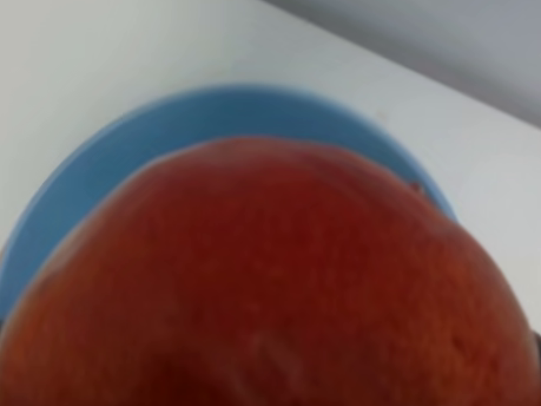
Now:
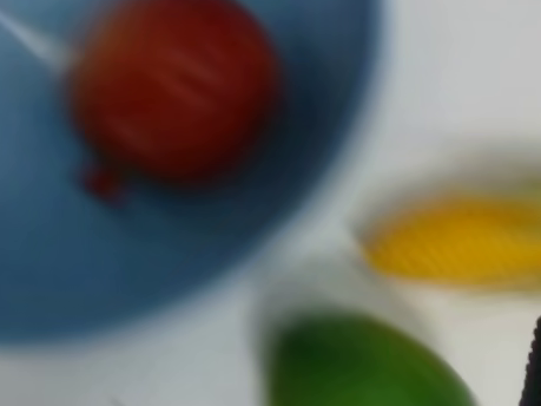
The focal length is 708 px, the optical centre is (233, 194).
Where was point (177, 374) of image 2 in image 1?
out of view
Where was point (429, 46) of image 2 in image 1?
out of view
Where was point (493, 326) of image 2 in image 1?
out of view
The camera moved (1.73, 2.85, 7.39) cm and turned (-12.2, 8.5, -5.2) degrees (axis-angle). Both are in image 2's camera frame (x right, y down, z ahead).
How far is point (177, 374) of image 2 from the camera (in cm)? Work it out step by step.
Same point in image 1: out of view, so can't triangulate
Depth ≈ 25.7 cm
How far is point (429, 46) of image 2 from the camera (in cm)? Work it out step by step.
Same point in image 1: out of view, so can't triangulate
Depth ≈ 26.5 cm
